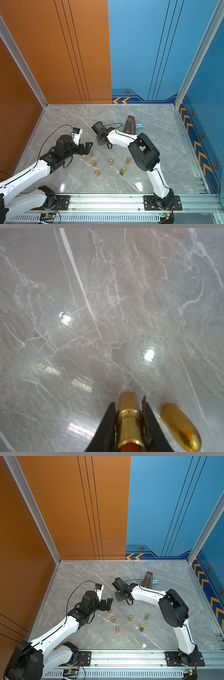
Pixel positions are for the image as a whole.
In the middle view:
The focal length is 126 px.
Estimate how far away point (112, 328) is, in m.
0.12
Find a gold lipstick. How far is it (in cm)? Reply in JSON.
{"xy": [128, 426], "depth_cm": 7.0}
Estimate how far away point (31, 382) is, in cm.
11.2
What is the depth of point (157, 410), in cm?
11.8
